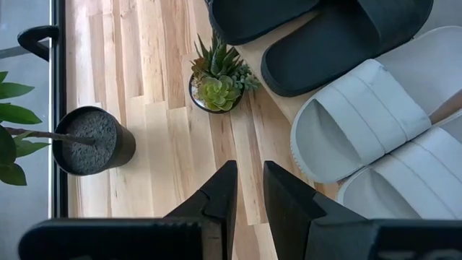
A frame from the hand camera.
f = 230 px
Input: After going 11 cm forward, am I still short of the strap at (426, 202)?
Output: nope
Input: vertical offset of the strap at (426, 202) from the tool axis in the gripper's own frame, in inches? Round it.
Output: 3 in down
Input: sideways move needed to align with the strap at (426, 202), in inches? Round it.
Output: 7 in to the right
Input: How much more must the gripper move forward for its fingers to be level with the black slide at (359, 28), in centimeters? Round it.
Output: 20 cm
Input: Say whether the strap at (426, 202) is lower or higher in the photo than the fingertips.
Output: lower
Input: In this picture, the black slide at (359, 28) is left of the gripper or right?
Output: right
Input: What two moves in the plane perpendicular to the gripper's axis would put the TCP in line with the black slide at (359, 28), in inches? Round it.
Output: 5 in to the right, 3 in up
